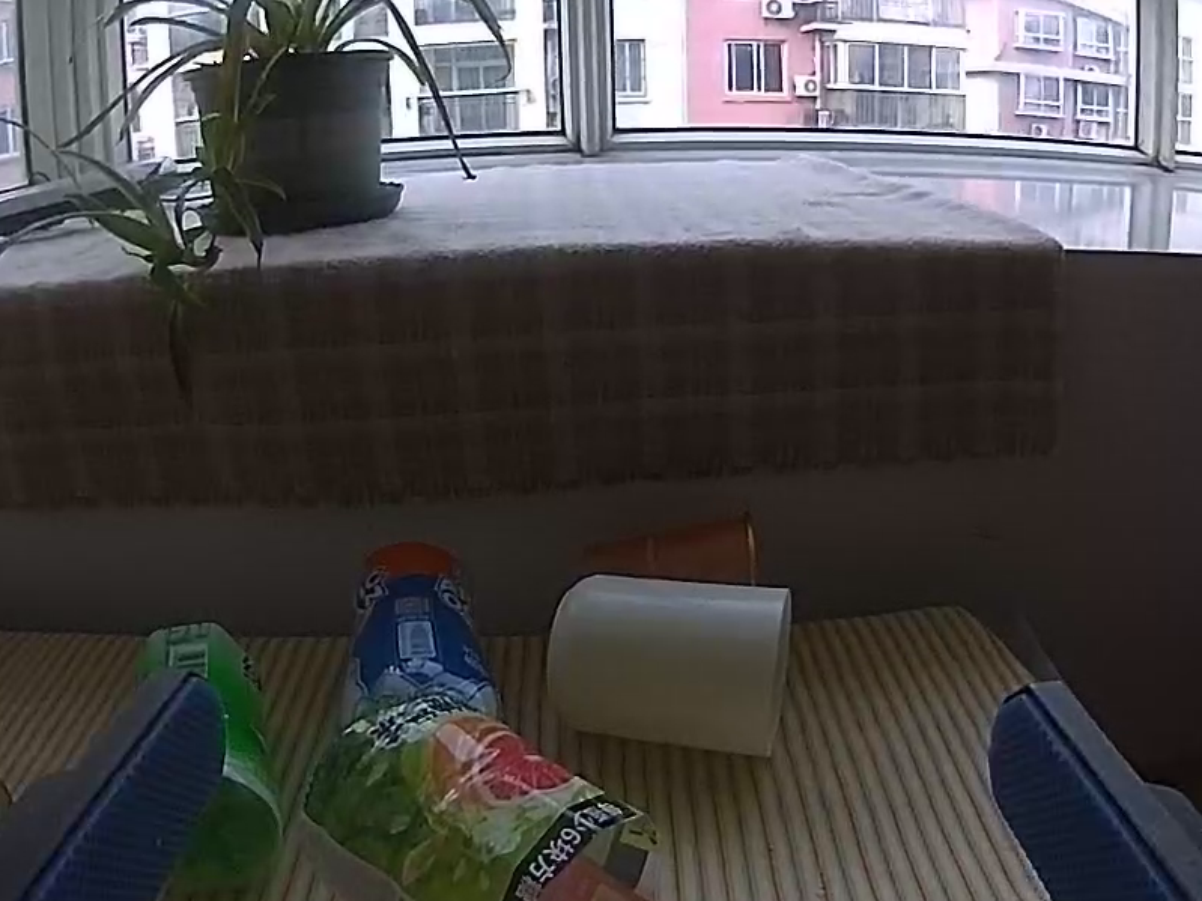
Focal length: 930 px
Splitting the picture with one vertical line so the white cup @ (670, 662) and the fruit-print cup @ (482, 838) land on different sides, which side gets the fruit-print cup @ (482, 838): left or right?
A) left B) right
=> A
Dragging both straight at the camera, does the fruit-print cup @ (482, 838) reach it after the white cup @ (670, 662)?
A) yes B) no
=> B
To get the fruit-print cup @ (482, 838) sharp after focusing on the white cup @ (670, 662), would the focus have to move closer in?
A) yes B) no
=> A
If the fruit-print cup @ (482, 838) and the white cup @ (670, 662) were both pushed leftward across the camera's view, which of the fruit-print cup @ (482, 838) or the white cup @ (670, 662) would be in the lead?
A) the white cup B) the fruit-print cup
=> B
Plotting raw top-origin pixel (x, y) centers on a standard y-up chart, which point sits nearer the chart's top, the white cup @ (670, 662) or the fruit-print cup @ (482, 838)?
A) the fruit-print cup B) the white cup
=> A
